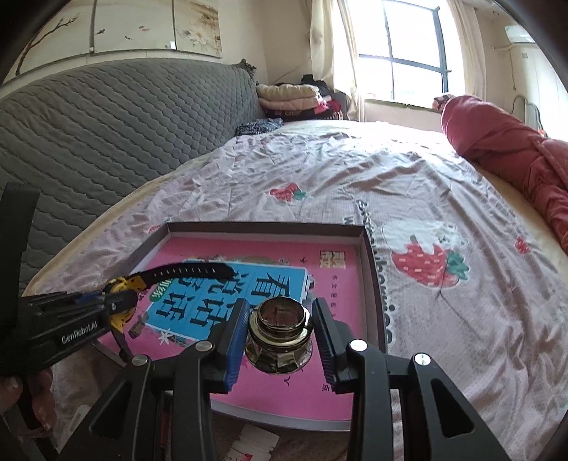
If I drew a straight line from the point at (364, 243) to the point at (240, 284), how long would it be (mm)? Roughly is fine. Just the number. 149
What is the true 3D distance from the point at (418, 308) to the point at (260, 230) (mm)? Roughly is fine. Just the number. 215
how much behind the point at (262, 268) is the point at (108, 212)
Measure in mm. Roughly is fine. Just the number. 205
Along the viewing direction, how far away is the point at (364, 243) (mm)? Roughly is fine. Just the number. 243
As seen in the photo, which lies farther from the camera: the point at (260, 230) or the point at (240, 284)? point at (260, 230)
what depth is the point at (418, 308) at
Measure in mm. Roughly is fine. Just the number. 184
